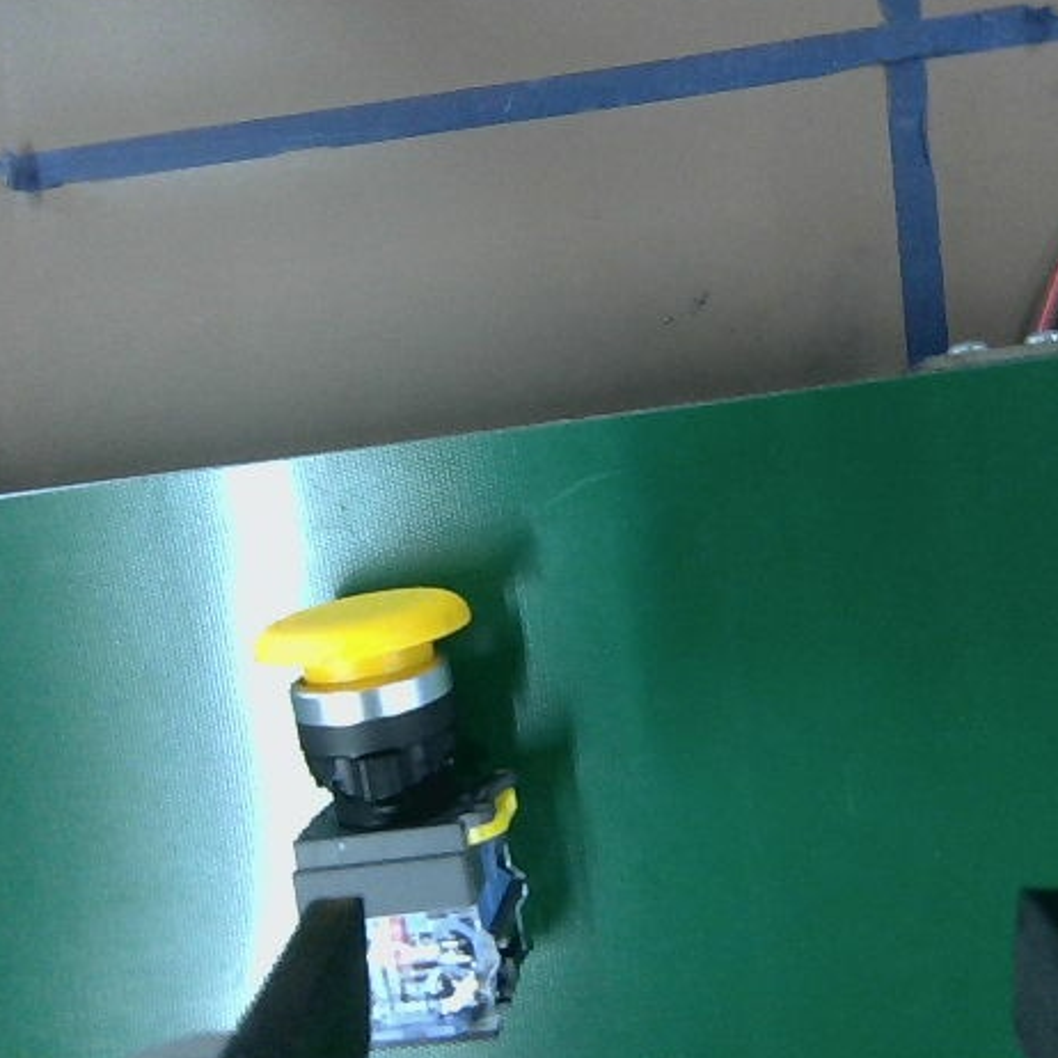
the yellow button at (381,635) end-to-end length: 1.5 in
